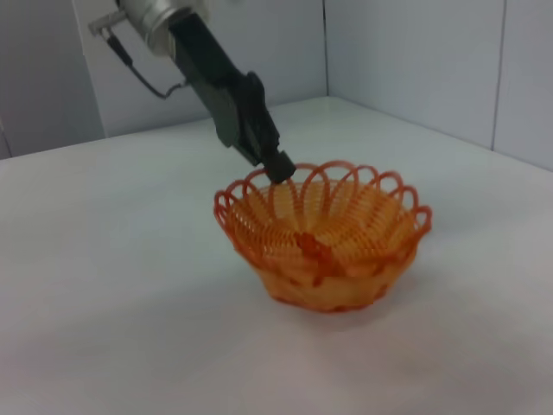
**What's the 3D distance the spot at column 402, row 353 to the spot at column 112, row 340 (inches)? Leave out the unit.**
7.8

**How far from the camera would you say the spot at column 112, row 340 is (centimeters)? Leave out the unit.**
36.8

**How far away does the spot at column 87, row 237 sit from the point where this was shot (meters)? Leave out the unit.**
0.520

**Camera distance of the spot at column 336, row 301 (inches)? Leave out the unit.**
14.0

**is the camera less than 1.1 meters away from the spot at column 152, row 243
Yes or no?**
Yes.

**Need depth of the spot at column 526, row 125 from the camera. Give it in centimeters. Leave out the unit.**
58.4

